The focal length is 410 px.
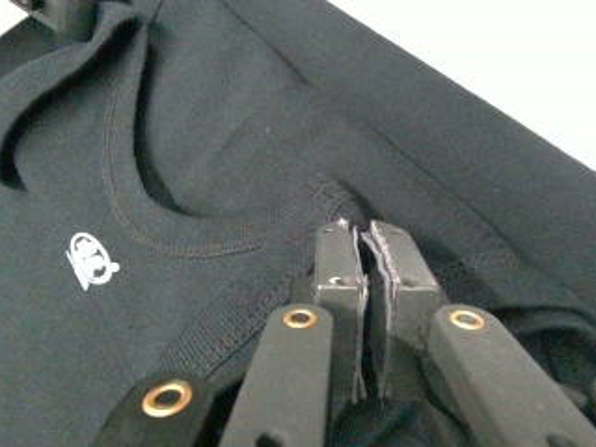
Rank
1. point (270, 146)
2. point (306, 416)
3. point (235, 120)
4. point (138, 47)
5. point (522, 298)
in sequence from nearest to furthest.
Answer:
1. point (306, 416)
2. point (522, 298)
3. point (270, 146)
4. point (235, 120)
5. point (138, 47)

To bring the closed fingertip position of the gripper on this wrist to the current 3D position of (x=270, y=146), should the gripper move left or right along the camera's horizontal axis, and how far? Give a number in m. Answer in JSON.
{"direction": "left", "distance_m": 0.024}

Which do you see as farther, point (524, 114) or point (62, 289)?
point (62, 289)

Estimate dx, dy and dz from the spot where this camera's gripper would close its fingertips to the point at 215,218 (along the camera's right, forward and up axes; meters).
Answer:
(-0.044, 0.034, 0.008)

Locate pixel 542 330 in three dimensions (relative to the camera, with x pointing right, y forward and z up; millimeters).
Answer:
(51, 82, -22)

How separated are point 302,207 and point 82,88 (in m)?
0.142

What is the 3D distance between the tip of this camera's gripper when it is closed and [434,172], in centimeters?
5.4

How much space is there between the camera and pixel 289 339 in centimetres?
6.3

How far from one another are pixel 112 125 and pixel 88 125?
0.014m

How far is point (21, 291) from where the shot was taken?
0.565 ft

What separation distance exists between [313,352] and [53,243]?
15.9cm

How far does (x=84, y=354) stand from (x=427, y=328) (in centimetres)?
12.1

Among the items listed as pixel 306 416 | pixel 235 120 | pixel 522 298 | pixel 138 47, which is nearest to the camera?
pixel 306 416

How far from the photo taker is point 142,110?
0.186m

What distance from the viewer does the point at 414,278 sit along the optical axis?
0.250 ft

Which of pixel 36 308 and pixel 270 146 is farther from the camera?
pixel 36 308

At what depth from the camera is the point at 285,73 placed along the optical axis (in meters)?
0.168

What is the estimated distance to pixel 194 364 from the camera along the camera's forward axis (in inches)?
3.81

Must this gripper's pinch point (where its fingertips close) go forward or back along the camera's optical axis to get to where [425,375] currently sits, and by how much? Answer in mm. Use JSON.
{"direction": "back", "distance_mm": 37}

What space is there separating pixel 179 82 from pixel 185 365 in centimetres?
13.2

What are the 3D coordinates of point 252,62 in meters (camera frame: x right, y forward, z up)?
(-0.019, 0.173, 0.069)

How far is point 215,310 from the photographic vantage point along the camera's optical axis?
108mm

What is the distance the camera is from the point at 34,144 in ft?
0.629

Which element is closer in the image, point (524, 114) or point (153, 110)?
point (524, 114)

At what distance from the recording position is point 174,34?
195mm

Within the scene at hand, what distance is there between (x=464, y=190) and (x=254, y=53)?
10.6cm

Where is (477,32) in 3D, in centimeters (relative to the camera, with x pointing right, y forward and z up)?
(7.5, 16.4, 8.0)
